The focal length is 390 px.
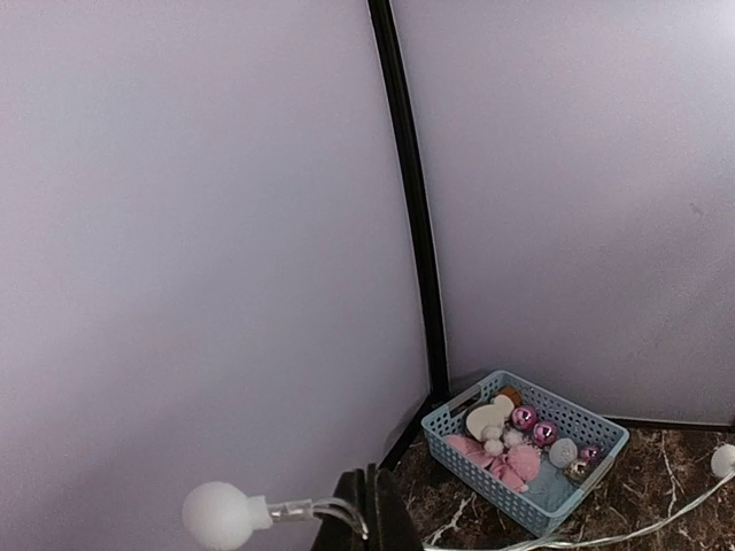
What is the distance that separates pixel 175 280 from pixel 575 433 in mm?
649

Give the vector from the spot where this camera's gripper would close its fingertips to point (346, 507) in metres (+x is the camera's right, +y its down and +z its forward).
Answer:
(-0.005, -0.006, -0.021)

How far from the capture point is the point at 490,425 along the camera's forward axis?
63.9 cm

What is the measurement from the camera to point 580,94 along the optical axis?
0.504 metres

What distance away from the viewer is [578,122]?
52.5 cm

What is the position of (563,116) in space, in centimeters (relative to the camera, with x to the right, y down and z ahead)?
(32.8, -25.5, 53.4)

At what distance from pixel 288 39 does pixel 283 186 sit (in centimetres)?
20.2

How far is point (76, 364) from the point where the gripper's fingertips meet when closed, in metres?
0.291

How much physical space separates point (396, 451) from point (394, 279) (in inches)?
12.83

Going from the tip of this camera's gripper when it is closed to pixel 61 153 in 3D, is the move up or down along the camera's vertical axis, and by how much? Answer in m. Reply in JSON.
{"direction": "up", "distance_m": 0.154}

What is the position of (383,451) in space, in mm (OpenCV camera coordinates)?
(47, 329, 691)

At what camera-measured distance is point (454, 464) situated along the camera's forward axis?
581 mm

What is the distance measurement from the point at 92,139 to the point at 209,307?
0.200 m

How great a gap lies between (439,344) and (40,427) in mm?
733

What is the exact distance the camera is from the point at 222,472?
1.273 ft

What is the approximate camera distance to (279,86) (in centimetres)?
44.2

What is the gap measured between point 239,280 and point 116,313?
0.476ft

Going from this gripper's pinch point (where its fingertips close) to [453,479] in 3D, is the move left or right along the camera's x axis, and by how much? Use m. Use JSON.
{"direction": "right", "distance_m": 0.158}

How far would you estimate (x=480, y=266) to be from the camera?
72.2 centimetres

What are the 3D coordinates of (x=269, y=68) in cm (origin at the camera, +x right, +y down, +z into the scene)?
(-10.7, -25.3, 42.5)

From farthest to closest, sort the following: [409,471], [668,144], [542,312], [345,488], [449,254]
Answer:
[449,254] → [542,312] → [409,471] → [668,144] → [345,488]

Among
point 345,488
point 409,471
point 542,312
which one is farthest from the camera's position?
point 542,312

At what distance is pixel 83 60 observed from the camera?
243mm

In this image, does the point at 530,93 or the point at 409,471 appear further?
the point at 409,471

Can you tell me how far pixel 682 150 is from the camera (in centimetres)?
44.1

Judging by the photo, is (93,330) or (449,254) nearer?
(93,330)

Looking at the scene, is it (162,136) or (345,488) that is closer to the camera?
(345,488)
